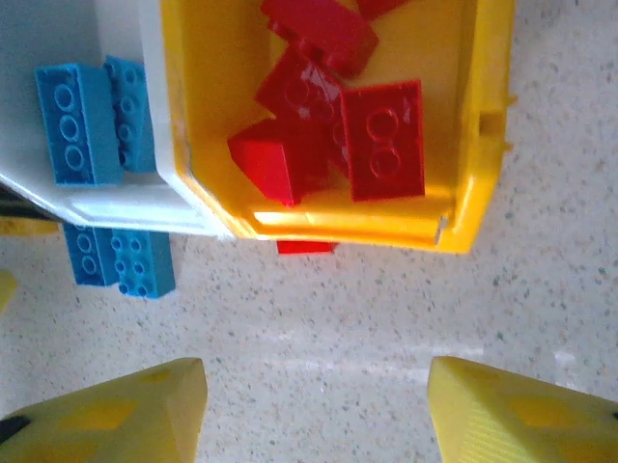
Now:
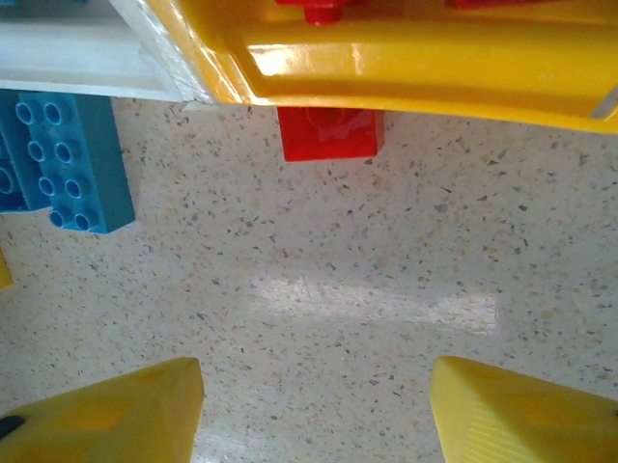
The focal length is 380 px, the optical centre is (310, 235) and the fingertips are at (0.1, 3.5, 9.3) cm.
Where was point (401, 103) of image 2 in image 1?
[336, 237]
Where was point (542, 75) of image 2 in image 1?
[401, 226]
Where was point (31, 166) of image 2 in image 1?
[111, 256]
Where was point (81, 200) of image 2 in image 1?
[142, 276]
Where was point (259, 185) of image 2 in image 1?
[263, 266]
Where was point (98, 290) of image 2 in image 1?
[141, 341]
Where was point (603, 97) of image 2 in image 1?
[432, 231]
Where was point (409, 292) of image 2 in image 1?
[364, 339]
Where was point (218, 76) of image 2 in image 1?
[238, 227]
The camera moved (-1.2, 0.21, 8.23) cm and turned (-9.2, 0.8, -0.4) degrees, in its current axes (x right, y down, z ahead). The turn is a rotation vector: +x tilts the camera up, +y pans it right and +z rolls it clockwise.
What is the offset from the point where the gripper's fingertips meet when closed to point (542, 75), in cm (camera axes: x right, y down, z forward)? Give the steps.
Same point in image 1: (401, 226)
Lens distortion: small
With the camera's turn undone = (401, 226) rotated by (9.2, -0.8, 0.4) degrees = (397, 165)
Disparity in x = 397 - 542 = -145 px
Pixels from centre = 397 - 310 = 87 px
Depth = (focal length × move right - pixels from centre × move ahead) / disparity = (380 × (-1.2) - 87 × 8.23) / (-145) = (-456 - 716.01) / (-145) = -1172.01 / (-145) = 8.1 cm
Right of the camera = (x - centre x) × depth / focal length = (542 - 310) × 8.1 / 380 = 4.9 cm
Down from the camera = (y - centre y) × depth / focal length = (75 - 235) × 8.1 / 380 = -3.4 cm
Offset = (right, down, depth) - fingertips = (4.9, -3.4, 8.1) - (0.1, 3.5, 9.3) = (4.8, -6.9, -1.2) cm
Would closing now pinch that exact spot? no
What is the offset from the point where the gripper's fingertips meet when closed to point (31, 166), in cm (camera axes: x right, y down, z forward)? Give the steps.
Same point in image 1: (111, 256)
Lens distortion: small
With the camera's turn undone = (111, 256) rotated by (9.2, -0.8, 0.4) degrees = (103, 193)
Disparity in x = 103 - 31 = 72 px
Pixels from centre = 103 - 310 = -207 px
Depth = (focal length × move right - pixels from centre × move ahead) / disparity = (380 × (-1.2) - (-207) × 8.23) / 72 = (-456 - (-1703.61)) / 72 = 1247.61 / 72 = 17.3 cm
Right of the camera ≈ -12.9 cm
Down from the camera ≈ -3.2 cm
Offset = (right, down, depth) - fingertips = (-12.9, -3.2, 17.3) - (0.1, 3.5, 9.3) = (-13.0, -6.7, 8.0) cm
Would closing now pinch that exact spot? no
